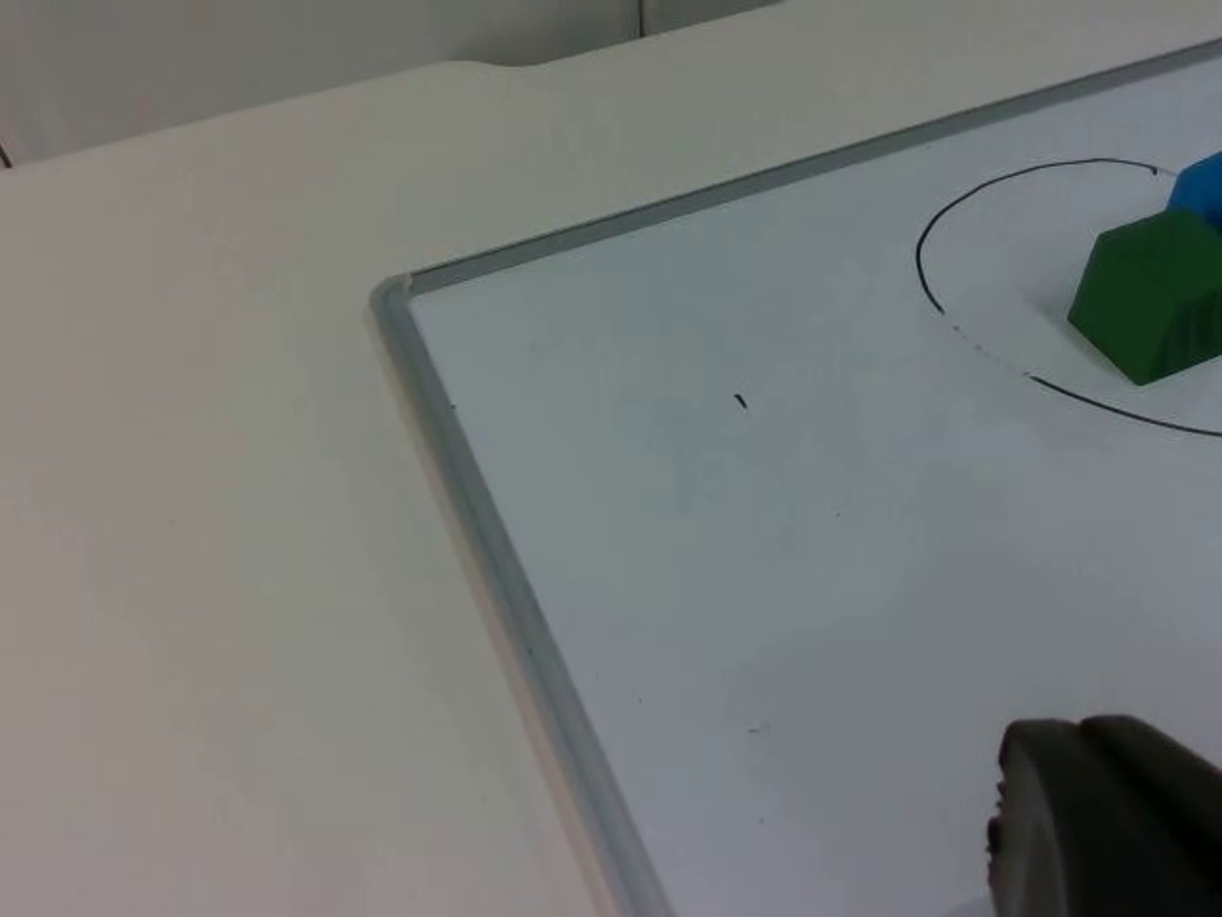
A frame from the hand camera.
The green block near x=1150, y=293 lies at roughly 49.0 centimeters from the camera.
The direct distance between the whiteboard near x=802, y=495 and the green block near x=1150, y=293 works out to 16.6 centimeters.
